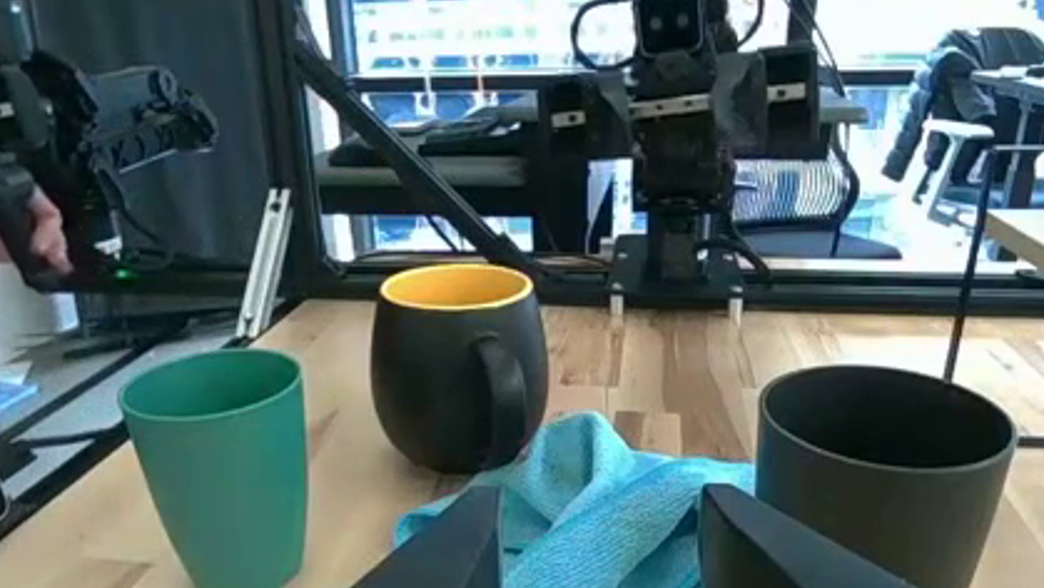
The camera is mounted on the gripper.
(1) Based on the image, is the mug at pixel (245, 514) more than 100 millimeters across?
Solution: No
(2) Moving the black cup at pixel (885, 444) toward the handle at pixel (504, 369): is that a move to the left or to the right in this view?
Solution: Left
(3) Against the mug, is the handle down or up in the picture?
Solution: Up
